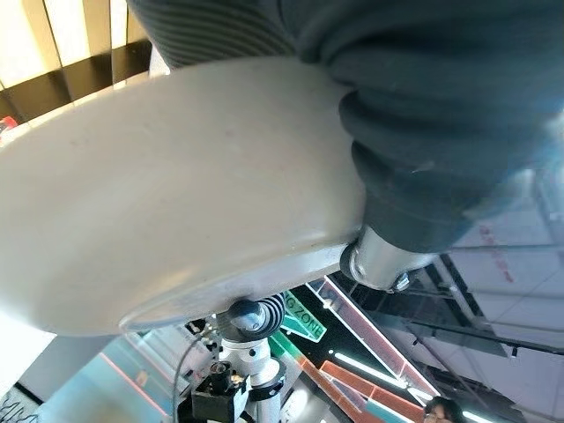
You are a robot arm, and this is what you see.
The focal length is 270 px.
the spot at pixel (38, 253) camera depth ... 0.108 m.
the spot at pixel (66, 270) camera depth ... 0.111 m.
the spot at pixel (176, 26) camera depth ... 0.141 m.
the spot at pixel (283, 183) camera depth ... 0.119 m.
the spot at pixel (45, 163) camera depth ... 0.095 m.
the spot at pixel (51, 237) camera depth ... 0.117 m.
